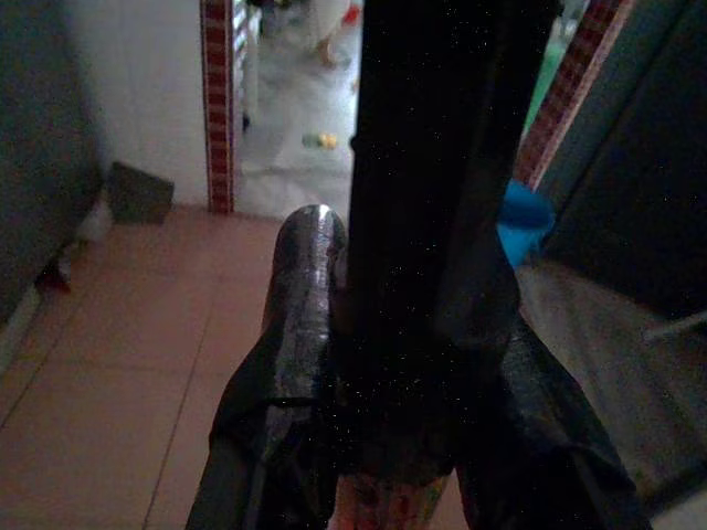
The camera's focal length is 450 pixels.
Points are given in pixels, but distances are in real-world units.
How far apart, point to point, are the spot at pixel <676, 387> and the spot at pixel <167, 221>? Tell me briefly.
=> Around 129.5 cm, point to point.
Quick one: depth of the spot at pixel <518, 186>? Tell me briefly.
=> Around 118.1 cm.
depth from camera for the spot at pixel <302, 261>
Answer in a sentence.
=> I'd say 8.0 cm.
How far does the spot at pixel <93, 94> sit from the spot at pixel <62, 97>? Tell me briefly.
=> 12.2 cm or so.
What depth would a depth sensor at the camera report for the spot at pixel <167, 221>? Tell me briefly.
=> 113.7 cm from the camera.
what is distance of the spot at pixel <635, 84> to the camera
Answer in a sentence.
=> It's roughly 104.8 cm from the lens.
What's the range from the camera to the spot at pixel <93, 94>? Answer in a sentence.
=> The camera is 102.7 cm from the spot at pixel <93, 94>.
